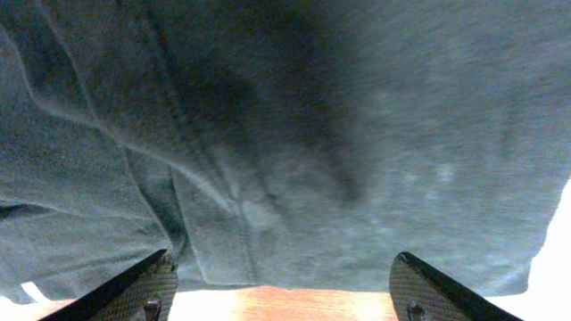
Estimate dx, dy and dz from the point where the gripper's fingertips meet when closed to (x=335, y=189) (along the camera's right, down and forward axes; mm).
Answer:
(26, -20, 47)

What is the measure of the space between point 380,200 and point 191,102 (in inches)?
4.05

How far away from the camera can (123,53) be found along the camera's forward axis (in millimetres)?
126

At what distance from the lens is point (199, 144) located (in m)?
0.139

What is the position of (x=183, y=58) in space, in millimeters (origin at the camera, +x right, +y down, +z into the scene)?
(-43, -43, 124)

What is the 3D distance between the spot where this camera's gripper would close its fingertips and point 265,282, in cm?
10.4

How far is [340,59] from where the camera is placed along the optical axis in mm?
115

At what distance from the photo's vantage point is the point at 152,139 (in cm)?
13.7

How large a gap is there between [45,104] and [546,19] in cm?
20.9

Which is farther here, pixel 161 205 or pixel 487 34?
pixel 161 205

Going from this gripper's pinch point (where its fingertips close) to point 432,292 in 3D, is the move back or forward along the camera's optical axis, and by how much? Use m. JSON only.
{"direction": "back", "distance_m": 0.023}

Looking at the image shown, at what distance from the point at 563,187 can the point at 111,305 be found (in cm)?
17.9

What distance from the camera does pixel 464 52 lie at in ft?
0.353

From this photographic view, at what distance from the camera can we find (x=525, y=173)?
12.9cm

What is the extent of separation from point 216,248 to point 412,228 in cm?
11.1

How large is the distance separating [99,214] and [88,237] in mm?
27

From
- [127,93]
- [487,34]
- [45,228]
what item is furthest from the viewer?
[45,228]

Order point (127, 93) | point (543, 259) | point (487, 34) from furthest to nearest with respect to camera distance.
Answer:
point (543, 259) → point (127, 93) → point (487, 34)

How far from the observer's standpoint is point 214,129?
0.447ft

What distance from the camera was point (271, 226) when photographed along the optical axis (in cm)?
16.1

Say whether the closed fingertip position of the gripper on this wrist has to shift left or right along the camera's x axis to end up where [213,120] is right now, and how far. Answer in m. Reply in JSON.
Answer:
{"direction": "left", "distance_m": 0.032}

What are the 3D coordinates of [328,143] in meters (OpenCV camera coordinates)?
(0.021, -0.008, 0.134)

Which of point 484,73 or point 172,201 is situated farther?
point 172,201

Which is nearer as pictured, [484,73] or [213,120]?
[484,73]

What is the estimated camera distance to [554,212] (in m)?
0.137

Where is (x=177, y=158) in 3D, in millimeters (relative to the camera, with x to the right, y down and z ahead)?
(-51, -1, 141)

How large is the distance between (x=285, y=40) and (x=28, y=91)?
0.412 ft
